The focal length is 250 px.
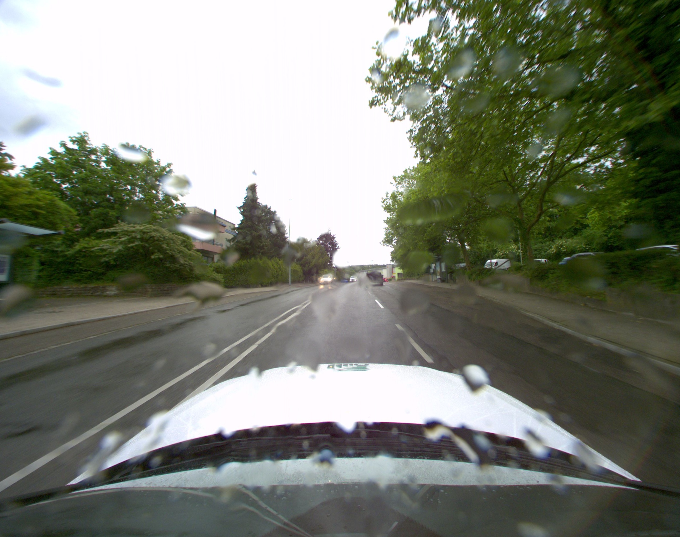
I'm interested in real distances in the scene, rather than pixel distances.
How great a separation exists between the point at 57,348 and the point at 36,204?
330 inches

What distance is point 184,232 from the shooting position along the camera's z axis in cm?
1764

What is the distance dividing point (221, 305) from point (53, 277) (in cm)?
1264

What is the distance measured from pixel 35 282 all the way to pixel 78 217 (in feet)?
9.57

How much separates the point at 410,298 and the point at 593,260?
7065 mm

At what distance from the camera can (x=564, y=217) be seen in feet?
57.3

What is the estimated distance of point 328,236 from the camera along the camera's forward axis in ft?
234

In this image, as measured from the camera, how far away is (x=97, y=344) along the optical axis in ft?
18.1

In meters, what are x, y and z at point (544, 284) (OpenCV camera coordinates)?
(9.16, 0.80, 11.65)

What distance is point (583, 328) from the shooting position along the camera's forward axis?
577 centimetres

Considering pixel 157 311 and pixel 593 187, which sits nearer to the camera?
pixel 157 311

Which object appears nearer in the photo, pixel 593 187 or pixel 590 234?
pixel 593 187

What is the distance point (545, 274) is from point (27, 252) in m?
22.1

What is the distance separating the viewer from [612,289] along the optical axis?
291 inches

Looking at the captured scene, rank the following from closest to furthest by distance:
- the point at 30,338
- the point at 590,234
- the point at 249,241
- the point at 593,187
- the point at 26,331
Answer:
1. the point at 30,338
2. the point at 26,331
3. the point at 593,187
4. the point at 249,241
5. the point at 590,234

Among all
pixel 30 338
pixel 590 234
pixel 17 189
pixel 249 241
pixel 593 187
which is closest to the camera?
pixel 30 338

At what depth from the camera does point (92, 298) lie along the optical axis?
12.4 meters

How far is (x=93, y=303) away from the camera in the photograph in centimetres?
1072

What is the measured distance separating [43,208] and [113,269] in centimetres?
670

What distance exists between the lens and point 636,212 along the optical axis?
6.32m

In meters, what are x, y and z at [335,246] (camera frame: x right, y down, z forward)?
(-2.61, -5.57, 71.68)

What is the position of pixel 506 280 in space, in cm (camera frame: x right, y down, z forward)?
(1002, 79, 1570)

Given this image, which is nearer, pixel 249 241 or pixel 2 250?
pixel 2 250
